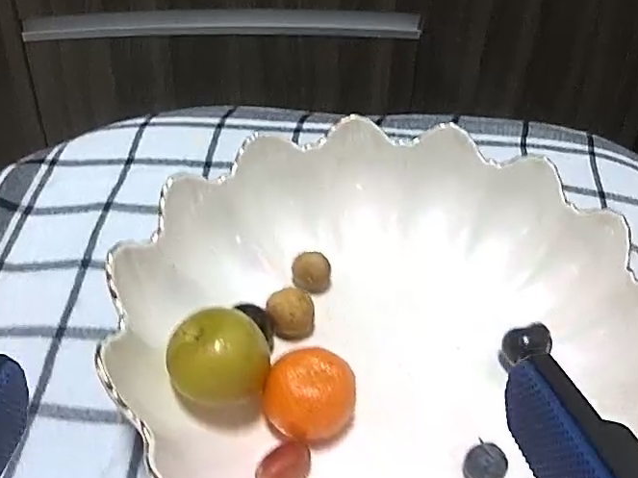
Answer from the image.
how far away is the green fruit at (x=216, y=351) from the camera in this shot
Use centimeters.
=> Close to 25.2 centimeters.
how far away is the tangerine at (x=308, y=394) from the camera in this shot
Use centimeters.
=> Close to 25.3 centimeters.
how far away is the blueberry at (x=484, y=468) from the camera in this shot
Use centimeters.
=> Close to 24.0 centimeters.
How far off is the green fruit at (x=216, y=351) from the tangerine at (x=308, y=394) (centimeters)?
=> Estimated: 4.5 centimeters.
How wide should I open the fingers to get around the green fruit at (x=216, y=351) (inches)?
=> 1.8 inches wide.
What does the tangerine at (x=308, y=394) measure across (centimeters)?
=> It's about 4.2 centimeters across.
